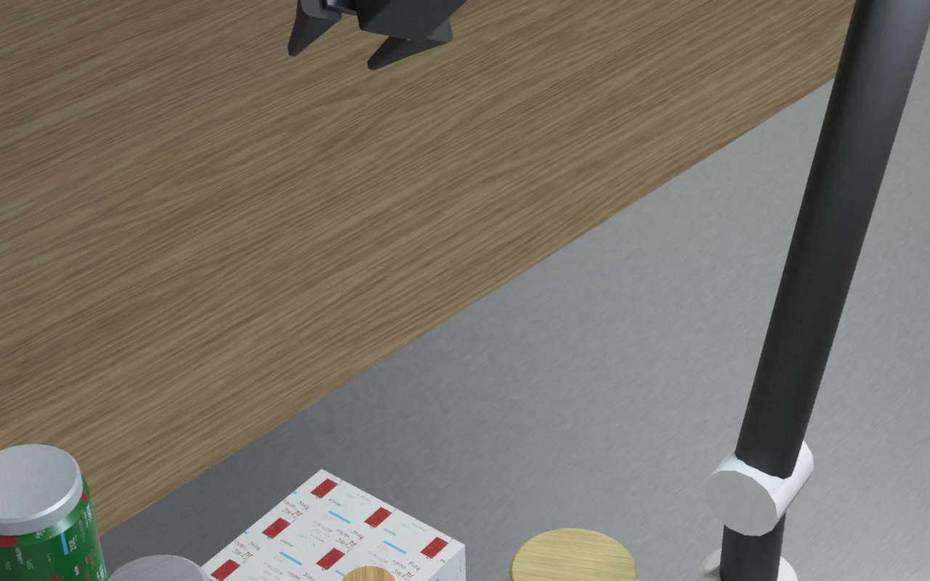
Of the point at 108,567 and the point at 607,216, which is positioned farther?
the point at 607,216

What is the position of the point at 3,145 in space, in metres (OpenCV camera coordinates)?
(-0.959, -0.301, 3.411)

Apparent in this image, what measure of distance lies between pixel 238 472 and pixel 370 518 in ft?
0.53

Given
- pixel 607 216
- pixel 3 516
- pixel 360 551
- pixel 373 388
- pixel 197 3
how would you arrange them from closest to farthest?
1. pixel 3 516
2. pixel 360 551
3. pixel 373 388
4. pixel 607 216
5. pixel 197 3

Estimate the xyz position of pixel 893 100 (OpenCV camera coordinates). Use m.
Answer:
(0.232, -0.103, 0.890)

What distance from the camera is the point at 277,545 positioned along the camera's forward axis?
117.4cm

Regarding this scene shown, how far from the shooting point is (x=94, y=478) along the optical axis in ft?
8.43

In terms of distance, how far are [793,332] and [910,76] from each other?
0.18 meters

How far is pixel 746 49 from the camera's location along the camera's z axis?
369.4 cm

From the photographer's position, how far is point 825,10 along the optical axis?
3843 millimetres

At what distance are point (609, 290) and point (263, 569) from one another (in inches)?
19.00

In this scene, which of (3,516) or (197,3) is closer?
(3,516)

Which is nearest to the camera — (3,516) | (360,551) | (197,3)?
(3,516)

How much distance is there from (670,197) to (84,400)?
1.41 meters

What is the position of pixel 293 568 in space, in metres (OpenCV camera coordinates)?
(-0.121, 0.196, 1.155)

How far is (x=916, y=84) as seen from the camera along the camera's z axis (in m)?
1.80

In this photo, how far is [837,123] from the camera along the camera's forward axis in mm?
909

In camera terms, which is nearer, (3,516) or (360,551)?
(3,516)

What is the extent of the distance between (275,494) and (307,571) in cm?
14.5

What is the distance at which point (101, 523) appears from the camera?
97.89 inches

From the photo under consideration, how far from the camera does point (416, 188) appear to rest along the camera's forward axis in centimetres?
324.3

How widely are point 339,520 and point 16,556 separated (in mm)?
237

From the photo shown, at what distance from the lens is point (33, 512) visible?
1061 millimetres
